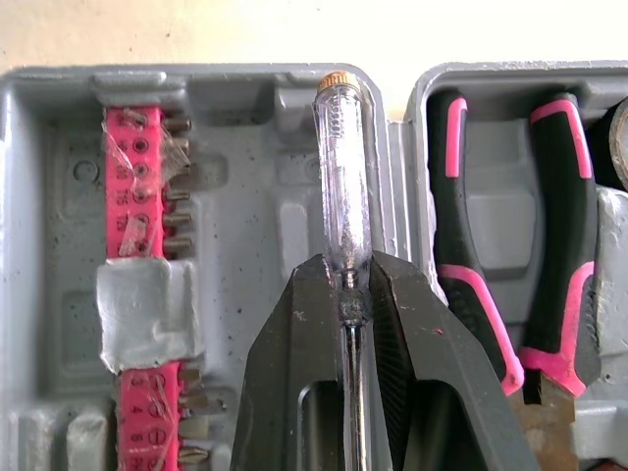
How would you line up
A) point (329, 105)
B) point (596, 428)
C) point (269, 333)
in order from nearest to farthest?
1. point (269, 333)
2. point (329, 105)
3. point (596, 428)

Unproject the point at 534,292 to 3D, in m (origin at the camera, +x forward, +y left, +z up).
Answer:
(0.130, -0.074, -0.019)

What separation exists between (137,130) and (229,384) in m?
0.08

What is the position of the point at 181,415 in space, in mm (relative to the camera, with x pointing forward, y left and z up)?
(116, 41, -54)

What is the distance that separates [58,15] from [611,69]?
19.2cm

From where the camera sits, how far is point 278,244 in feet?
0.41

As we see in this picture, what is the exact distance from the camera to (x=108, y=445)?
0.11 metres

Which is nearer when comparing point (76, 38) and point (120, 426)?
point (120, 426)

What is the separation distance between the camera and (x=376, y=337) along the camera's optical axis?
0.269 ft

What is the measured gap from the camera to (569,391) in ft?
0.39

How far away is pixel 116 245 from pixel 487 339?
4.54 inches

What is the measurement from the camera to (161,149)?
117mm

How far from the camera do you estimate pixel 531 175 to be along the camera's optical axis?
13.4cm

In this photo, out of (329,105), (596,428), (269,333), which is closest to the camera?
(269,333)

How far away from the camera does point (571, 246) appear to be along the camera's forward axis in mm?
124

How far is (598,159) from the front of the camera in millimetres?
134

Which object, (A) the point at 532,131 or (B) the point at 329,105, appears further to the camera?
(A) the point at 532,131

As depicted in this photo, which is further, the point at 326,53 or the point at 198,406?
the point at 326,53

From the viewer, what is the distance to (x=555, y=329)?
0.395 ft

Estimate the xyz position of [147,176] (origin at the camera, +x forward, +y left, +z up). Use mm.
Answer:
(115, 51, 19)

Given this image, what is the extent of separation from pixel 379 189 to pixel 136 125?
0.08 meters

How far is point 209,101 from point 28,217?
66mm

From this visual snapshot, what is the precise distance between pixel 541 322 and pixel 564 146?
0.06 meters
